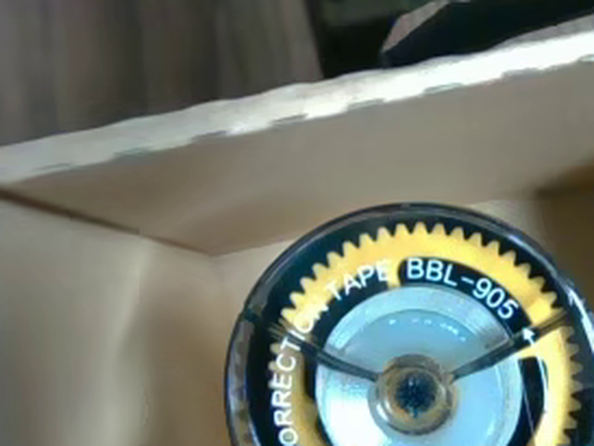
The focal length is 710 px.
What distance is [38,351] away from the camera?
0.354ft

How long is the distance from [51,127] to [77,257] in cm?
9.8

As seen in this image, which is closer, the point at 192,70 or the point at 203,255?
the point at 203,255

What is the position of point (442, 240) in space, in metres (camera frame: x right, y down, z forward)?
(0.019, 0.002, 0.088)

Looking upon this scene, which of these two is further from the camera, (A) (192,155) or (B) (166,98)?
(B) (166,98)

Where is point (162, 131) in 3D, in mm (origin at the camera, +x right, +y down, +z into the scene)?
(-17, -12, 99)

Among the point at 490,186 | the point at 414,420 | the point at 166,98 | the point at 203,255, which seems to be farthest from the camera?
the point at 166,98

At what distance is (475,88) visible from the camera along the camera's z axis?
0.296 ft

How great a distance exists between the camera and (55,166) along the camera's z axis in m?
0.101

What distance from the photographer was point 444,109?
98 mm

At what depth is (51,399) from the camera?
109 millimetres

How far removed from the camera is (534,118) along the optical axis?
0.355ft

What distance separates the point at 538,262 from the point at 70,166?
0.063m

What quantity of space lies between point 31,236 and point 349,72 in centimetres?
5.3

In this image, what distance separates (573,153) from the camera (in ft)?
0.451

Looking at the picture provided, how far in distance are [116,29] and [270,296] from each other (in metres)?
0.144

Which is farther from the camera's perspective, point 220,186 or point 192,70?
point 192,70

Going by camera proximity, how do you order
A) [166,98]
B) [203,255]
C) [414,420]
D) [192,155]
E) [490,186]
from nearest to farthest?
[414,420]
[192,155]
[490,186]
[203,255]
[166,98]

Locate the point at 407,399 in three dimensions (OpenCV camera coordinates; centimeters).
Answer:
(1.4, 2.2, 8.5)

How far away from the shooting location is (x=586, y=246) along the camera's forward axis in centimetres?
17.6

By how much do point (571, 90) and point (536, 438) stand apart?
49mm

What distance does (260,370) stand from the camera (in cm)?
9.1
